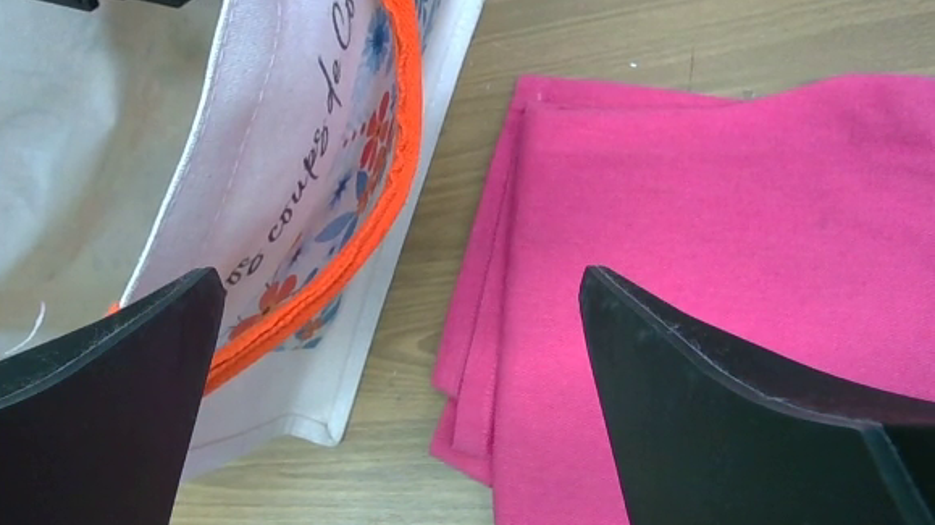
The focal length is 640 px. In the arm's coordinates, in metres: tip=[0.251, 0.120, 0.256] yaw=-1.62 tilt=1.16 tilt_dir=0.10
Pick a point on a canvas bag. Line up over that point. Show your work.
Canvas bag: pixel (71, 141)
Where the gripper would land: (534, 331)
Error right in the image ≈ -0.202 m
Error up in the image ≈ 0.090 m
Image right, in the arm's axes = (cos(yaw), sin(yaw)) = (cos(-1.62), sin(-1.62)) = (-0.049, -0.999)
Image up, in the arm's axes = (-sin(yaw), cos(yaw)) = (0.999, -0.049)
Move = error right × image right + error up × image up = -0.202 × (-0.049, -0.999) + 0.090 × (0.999, -0.049) = (0.100, 0.197) m
New position = tip + move = (0.251, 0.120) + (0.100, 0.197) = (0.351, 0.317) m
Length of the move = √(0.100² + 0.197²) = 0.221 m
Lined up before the move (within 0.02 m)? 0.221 ≥ 0.02, so no
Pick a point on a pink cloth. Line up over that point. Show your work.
Pink cloth: pixel (775, 217)
Where the gripper would land: (534, 331)
Error right in the image ≈ 0.125 m
Error up in the image ≈ 0.054 m
Image right, in the arm's axes = (cos(yaw), sin(yaw)) = (cos(-1.62), sin(-1.62)) = (-0.049, -0.999)
Image up, in the arm's axes = (-sin(yaw), cos(yaw)) = (0.999, -0.049)
Move = error right × image right + error up × image up = 0.125 × (-0.049, -0.999) + 0.054 × (0.999, -0.049) = (0.048, -0.128) m
New position = tip + move = (0.251, 0.120) + (0.048, -0.128) = (0.299, -0.008) m
Length of the move = √(0.048² + (-0.128)²) = 0.137 m
Lined up before the move (within 0.02 m)? 0.137 ≥ 0.02, so no
